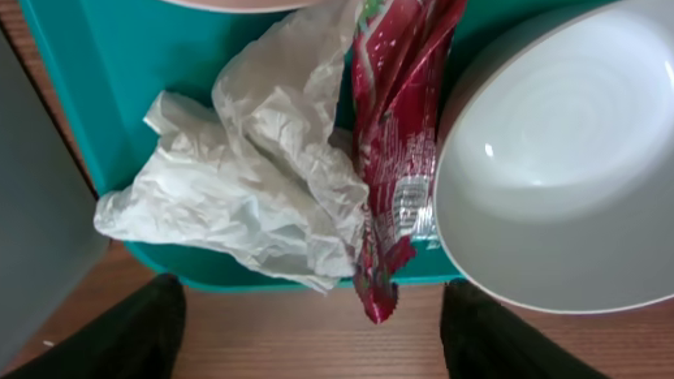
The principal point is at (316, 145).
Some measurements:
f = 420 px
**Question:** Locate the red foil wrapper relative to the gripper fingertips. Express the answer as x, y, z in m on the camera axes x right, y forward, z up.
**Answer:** (0.034, 0.074, 0.039)

